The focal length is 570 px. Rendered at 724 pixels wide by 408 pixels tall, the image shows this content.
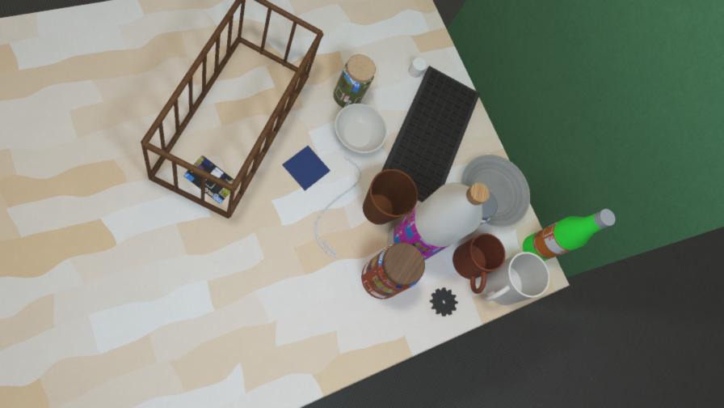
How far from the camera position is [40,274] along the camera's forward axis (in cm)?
93.4

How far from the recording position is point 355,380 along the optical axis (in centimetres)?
101.6

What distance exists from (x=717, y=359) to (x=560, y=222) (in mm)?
1678

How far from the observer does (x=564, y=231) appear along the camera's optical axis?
105.9 centimetres

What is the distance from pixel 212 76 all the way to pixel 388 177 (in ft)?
1.294

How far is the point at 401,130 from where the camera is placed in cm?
118.4

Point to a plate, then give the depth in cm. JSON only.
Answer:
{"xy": [501, 186], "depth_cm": 122.0}

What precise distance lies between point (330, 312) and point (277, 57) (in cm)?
52.2

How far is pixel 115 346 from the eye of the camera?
36.60 inches

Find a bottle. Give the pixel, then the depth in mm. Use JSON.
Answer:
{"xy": [566, 235], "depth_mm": 1056}

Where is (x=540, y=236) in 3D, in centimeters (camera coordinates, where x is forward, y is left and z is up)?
(112.9, -35.4, -6.5)

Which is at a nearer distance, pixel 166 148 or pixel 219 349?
pixel 219 349

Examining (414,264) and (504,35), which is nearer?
(414,264)

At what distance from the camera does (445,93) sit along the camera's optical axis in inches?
48.82

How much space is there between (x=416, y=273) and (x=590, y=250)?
2.641 feet

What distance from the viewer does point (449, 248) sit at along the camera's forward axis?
1.146 meters

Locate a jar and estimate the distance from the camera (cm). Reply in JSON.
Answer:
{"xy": [393, 270], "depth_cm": 95.1}

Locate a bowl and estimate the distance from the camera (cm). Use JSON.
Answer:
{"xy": [360, 128], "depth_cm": 117.2}

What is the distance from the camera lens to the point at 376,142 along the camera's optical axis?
3.799 feet

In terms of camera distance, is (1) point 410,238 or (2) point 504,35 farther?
(2) point 504,35

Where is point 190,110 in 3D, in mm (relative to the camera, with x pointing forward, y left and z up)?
(1061, 319, 173)
